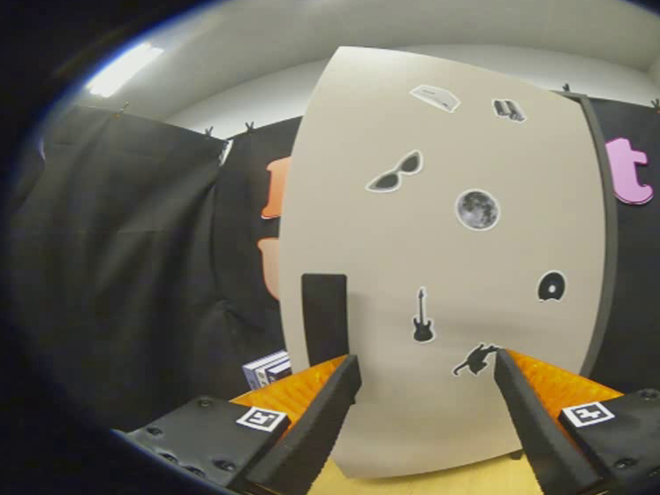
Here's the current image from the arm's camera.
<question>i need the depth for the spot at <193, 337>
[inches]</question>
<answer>46.3</answer>
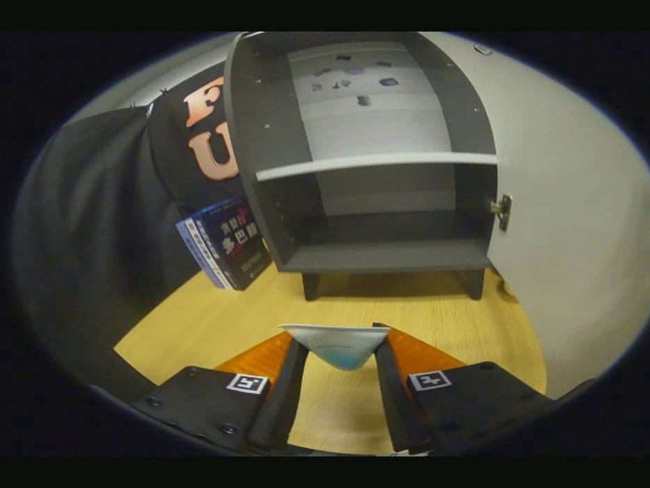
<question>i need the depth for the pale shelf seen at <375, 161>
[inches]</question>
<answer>13.8</answer>
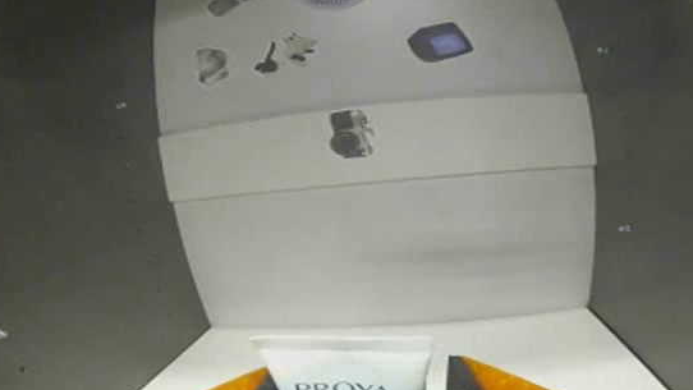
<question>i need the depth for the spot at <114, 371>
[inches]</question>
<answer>10.6</answer>
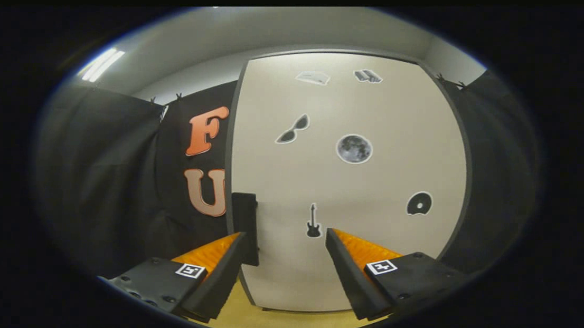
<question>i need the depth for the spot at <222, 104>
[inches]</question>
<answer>37.3</answer>
